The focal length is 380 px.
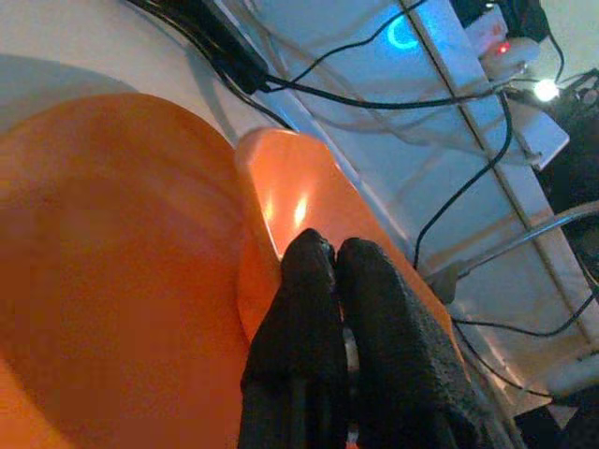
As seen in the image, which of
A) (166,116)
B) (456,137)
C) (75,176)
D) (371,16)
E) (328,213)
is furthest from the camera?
(456,137)

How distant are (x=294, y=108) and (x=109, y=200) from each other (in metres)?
0.365

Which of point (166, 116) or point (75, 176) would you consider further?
point (166, 116)

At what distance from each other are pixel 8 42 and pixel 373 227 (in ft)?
0.727

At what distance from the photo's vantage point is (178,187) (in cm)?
20.0

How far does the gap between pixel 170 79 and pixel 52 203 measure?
7.63 inches

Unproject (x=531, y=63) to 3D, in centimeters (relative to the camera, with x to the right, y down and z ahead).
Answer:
(28.1, -20.5, 45.8)

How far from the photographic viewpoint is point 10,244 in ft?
0.383

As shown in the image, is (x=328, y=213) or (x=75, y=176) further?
(x=328, y=213)

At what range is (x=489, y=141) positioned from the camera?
51.2 cm

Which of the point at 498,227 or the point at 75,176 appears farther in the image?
the point at 498,227

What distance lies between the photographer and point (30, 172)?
0.128 meters

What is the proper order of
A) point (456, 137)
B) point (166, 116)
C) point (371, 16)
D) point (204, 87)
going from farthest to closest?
point (456, 137)
point (371, 16)
point (204, 87)
point (166, 116)

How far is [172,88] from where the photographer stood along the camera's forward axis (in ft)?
0.949

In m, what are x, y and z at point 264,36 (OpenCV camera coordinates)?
(-0.045, -0.228, 0.442)

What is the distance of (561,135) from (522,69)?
0.102 m

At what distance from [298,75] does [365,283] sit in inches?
17.31

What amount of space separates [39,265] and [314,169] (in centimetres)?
15.3

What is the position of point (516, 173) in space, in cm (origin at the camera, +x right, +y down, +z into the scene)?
(30.7, -8.1, 53.9)

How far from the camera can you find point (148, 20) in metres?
0.317

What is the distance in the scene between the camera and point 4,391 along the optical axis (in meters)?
0.097

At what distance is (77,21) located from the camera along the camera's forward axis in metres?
0.229

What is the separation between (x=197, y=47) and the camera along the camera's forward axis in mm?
374
